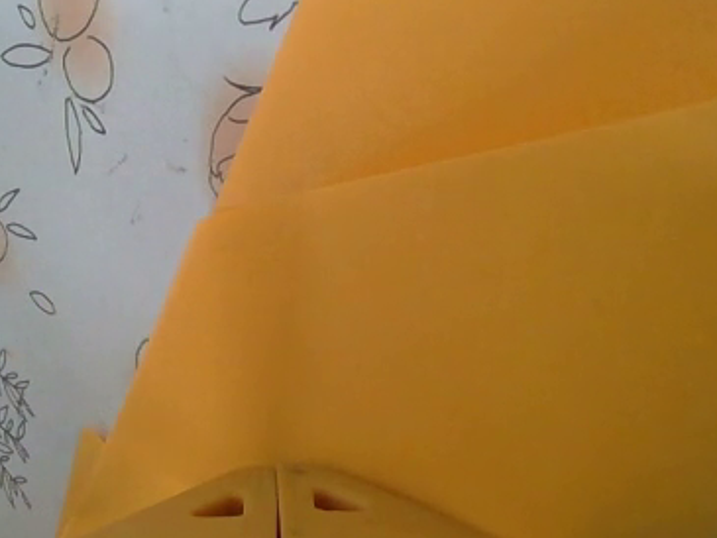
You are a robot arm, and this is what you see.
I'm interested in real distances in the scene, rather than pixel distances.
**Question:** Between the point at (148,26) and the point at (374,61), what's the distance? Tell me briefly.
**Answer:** Looks like 0.033 meters.

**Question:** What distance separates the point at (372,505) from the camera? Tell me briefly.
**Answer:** The depth is 0.082 meters.

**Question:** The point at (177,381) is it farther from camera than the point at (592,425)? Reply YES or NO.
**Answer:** YES.

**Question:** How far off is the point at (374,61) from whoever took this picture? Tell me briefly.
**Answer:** The point at (374,61) sits about 0.075 meters away.

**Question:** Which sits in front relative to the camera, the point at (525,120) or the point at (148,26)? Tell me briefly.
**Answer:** I'd say the point at (525,120).

